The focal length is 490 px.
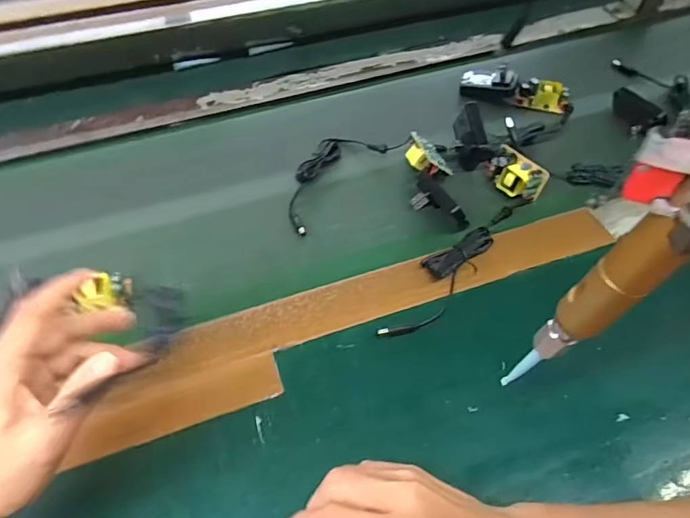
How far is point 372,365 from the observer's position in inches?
16.38

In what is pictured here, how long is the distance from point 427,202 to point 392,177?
5.9 centimetres

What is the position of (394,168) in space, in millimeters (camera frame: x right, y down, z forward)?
(55, -101, 567)

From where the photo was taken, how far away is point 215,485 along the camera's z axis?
0.354 meters

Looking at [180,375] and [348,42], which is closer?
[180,375]

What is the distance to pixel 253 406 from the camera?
0.393m

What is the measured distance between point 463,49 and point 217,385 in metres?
0.570

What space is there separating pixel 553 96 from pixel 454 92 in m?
0.121

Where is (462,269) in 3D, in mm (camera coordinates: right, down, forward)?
(110, 11, 467)

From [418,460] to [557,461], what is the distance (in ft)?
0.345

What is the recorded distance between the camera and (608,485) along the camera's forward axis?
0.359 meters

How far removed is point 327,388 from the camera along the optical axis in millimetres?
402

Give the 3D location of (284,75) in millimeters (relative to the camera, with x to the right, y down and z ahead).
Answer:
(-82, -246, 682)

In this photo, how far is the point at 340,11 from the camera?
2.392ft

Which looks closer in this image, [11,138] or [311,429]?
[311,429]

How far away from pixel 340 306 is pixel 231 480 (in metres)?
0.175

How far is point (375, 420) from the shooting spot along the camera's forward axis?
1.271 feet

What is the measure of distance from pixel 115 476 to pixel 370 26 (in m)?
0.666

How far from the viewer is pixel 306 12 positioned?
724 mm

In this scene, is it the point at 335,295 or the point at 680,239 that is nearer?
the point at 680,239

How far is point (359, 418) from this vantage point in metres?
0.388

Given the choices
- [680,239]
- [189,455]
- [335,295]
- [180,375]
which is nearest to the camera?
[680,239]

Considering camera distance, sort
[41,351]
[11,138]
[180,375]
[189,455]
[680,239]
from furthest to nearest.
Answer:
1. [11,138]
2. [180,375]
3. [189,455]
4. [41,351]
5. [680,239]
